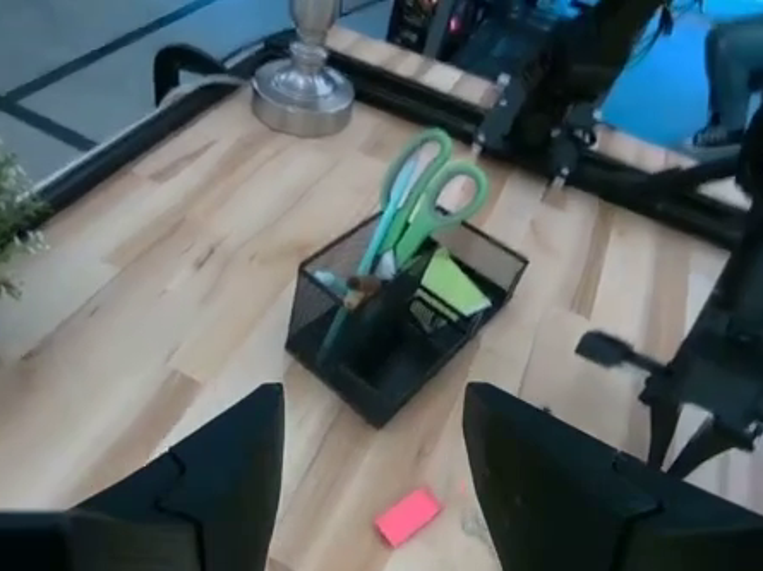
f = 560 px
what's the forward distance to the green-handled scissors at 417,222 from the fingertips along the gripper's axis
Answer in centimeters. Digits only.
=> 29.4
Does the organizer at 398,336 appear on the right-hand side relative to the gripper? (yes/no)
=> Yes.
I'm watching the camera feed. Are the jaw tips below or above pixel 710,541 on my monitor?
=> Above.
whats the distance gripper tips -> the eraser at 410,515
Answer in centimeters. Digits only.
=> 30.3
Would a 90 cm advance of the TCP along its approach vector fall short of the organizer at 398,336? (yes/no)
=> No.
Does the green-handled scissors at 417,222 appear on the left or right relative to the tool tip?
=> right
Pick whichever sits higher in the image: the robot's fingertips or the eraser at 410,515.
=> The robot's fingertips.
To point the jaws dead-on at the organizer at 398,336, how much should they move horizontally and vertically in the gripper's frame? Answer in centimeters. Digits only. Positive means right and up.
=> 5.0, -12.8
